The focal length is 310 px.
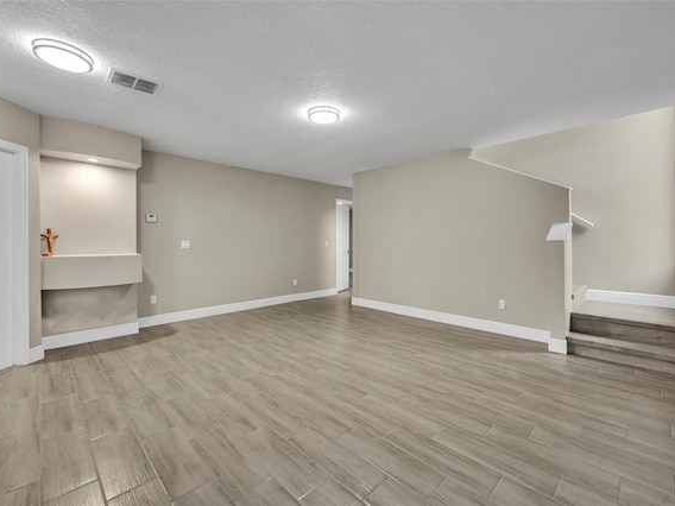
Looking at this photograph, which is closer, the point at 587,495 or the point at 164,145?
the point at 587,495

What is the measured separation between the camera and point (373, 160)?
5.14 metres

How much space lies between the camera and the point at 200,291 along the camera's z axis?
5197mm

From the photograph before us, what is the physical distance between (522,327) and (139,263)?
5011mm

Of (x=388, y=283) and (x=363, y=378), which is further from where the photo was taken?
(x=388, y=283)

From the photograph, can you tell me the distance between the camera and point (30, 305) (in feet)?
10.9

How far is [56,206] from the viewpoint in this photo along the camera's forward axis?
148 inches

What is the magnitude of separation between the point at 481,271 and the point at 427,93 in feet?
8.58

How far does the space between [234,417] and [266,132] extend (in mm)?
3073

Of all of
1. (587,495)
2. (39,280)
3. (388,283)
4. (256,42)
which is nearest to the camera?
(587,495)

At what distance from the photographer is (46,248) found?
3700mm

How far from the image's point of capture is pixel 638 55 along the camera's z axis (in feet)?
7.08

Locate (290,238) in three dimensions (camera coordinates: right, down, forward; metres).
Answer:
(-0.96, -0.31, 6.47)

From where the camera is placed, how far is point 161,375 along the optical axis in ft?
9.66

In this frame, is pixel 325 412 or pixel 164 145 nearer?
pixel 325 412

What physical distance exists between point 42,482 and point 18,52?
278 centimetres

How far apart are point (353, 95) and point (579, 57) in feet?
5.60

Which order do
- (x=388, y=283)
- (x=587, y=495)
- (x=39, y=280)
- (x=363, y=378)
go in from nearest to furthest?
(x=587, y=495), (x=363, y=378), (x=39, y=280), (x=388, y=283)

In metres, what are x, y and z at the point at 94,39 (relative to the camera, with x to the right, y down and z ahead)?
(-1.59, -1.40, 2.08)

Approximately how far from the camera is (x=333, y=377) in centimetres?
289

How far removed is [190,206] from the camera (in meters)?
5.07

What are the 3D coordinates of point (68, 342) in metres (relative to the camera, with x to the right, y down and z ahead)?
(-3.20, 1.07, 3.79)

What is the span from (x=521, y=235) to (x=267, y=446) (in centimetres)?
371
